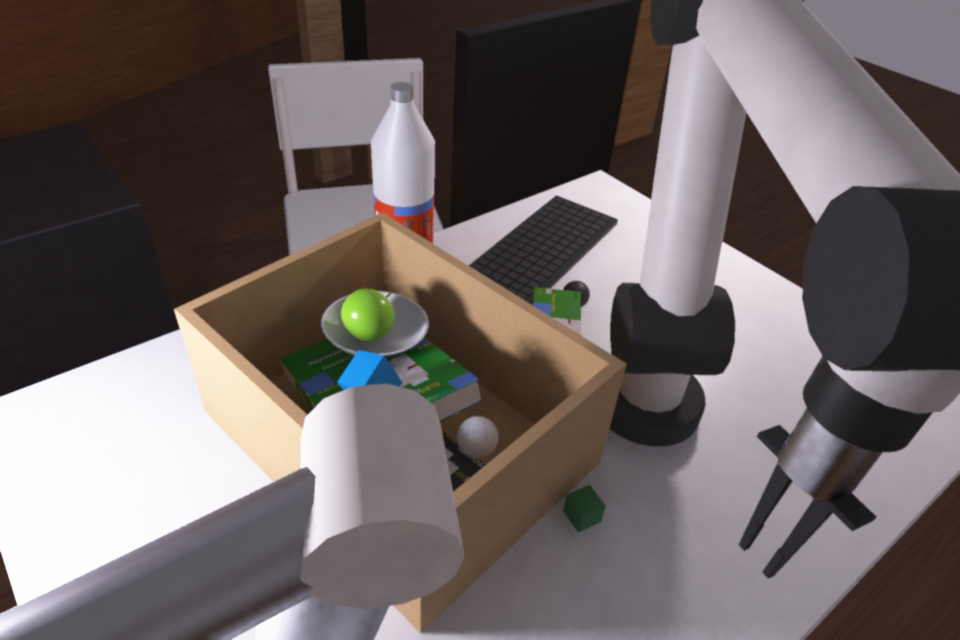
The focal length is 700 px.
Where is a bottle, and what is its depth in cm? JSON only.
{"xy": [404, 164], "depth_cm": 95.0}
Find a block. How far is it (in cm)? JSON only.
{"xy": [584, 508], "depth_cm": 77.6}
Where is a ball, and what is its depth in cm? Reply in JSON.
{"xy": [477, 437], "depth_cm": 73.6}
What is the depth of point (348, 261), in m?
0.930
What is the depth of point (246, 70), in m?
3.960
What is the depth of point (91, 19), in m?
3.281
